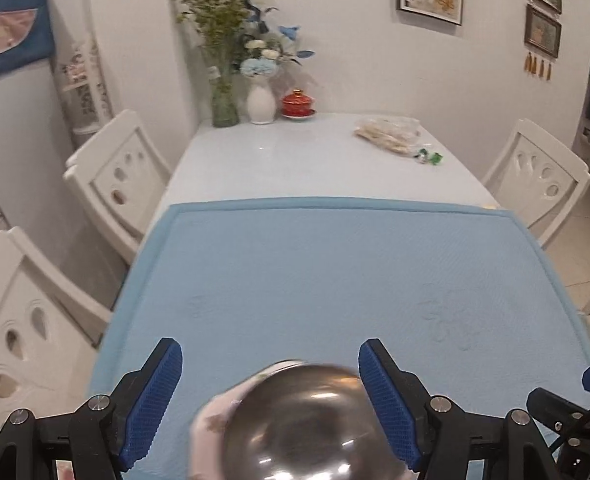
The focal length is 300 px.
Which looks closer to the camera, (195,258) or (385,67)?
(195,258)

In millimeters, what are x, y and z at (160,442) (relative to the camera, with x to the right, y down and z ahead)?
(-136, 209, 235)

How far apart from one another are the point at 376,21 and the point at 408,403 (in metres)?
1.102

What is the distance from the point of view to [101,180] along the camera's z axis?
504 millimetres

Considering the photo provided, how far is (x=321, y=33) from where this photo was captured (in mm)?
825

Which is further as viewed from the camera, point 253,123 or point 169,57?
point 253,123

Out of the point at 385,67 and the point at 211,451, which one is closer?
the point at 211,451

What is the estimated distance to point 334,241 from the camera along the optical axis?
47.0 centimetres

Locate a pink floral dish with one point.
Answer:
[212,432]

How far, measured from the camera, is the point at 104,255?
3.880 ft

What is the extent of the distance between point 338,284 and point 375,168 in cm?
39.2

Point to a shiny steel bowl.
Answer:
(310, 446)

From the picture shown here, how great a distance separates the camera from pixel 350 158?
0.725m

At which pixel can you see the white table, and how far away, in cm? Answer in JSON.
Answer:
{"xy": [295, 148], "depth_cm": 76.7}

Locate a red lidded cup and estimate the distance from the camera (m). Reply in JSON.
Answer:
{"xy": [298, 104], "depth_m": 0.895}

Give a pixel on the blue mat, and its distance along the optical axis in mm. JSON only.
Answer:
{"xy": [320, 270], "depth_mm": 424}

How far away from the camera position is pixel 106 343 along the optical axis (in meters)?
0.316

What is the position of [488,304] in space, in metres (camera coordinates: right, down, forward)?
(0.293, 0.088, 0.374)

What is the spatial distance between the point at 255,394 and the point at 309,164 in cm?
60.1

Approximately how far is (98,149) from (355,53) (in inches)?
33.49

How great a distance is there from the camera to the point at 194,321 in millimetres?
356

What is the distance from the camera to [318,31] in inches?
32.23

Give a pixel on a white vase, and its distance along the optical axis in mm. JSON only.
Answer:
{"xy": [261, 102], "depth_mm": 869}
